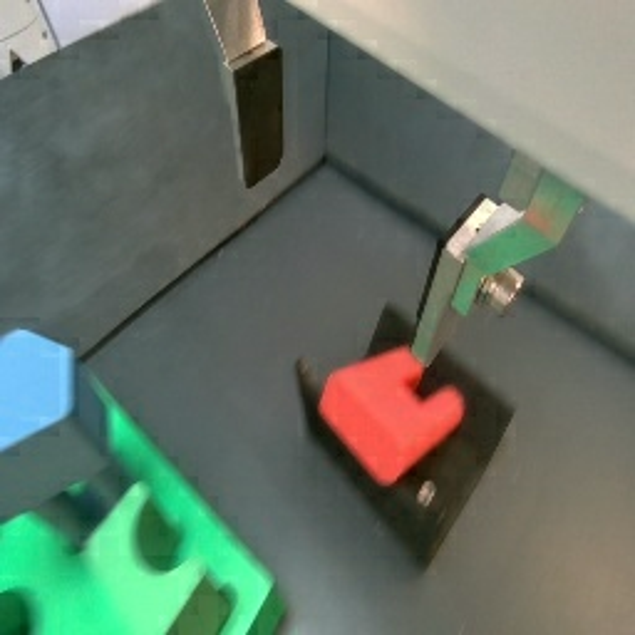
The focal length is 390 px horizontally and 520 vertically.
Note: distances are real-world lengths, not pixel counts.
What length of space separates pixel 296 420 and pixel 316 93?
0.341 metres

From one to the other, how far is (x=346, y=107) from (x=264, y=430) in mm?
334

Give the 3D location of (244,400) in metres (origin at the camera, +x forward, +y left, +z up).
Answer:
(0.353, 0.060, -0.055)

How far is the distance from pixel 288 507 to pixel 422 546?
104 millimetres

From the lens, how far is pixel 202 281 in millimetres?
437

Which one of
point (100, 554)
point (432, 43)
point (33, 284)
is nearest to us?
point (432, 43)

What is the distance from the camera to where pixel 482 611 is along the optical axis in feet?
0.826

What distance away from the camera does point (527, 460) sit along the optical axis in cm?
29.8

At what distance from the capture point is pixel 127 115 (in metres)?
0.413

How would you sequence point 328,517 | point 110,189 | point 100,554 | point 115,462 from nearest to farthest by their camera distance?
point 100,554, point 115,462, point 328,517, point 110,189

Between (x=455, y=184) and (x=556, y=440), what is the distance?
21.6 cm

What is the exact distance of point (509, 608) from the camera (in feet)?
0.823

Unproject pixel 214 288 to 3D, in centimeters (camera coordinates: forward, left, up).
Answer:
(42.8, 10.5, 2.6)

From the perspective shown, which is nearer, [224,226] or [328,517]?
[328,517]

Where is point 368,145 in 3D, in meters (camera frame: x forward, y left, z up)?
(0.479, -0.072, 0.162)

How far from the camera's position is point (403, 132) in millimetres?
453

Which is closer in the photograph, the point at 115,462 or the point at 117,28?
the point at 115,462

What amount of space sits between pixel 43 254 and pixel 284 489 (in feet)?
0.960

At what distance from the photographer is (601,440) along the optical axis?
0.299 meters

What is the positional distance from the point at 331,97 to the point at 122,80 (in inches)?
9.94

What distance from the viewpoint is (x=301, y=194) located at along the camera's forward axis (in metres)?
0.496

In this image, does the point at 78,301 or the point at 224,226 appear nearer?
the point at 78,301

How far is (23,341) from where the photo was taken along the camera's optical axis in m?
0.207
